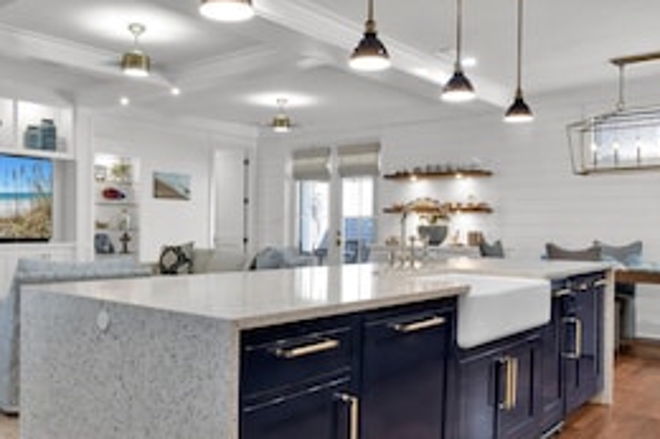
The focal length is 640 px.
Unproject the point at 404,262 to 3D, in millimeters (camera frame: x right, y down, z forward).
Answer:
(428, 249, 3604)

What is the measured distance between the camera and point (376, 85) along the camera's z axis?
6.48m

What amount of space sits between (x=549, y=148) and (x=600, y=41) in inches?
85.7

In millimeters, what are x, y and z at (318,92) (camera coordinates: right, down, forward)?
(-130, -1500, 7586)

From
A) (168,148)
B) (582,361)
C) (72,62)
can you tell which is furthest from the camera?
(168,148)

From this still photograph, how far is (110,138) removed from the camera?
28.2ft

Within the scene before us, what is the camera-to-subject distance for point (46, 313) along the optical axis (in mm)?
2143

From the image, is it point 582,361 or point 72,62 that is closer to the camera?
point 582,361

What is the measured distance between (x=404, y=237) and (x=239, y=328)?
714 cm

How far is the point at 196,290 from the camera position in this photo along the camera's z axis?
2183 millimetres

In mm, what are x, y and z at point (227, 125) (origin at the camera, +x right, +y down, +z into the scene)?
(-1587, -1445, 9905)

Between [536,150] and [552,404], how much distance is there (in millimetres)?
4661

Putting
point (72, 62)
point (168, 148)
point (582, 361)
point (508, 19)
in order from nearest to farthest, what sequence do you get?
point (582, 361)
point (508, 19)
point (72, 62)
point (168, 148)

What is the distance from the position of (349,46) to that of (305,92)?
2.73 meters

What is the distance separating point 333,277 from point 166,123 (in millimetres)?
6962

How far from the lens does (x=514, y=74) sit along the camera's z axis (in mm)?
6536

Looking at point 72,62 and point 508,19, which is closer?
point 508,19

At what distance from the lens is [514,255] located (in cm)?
773

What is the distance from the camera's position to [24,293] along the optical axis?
2216 mm

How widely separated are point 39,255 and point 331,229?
4.07 m

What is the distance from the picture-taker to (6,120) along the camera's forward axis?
24.5ft

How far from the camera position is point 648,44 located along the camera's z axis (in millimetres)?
5471
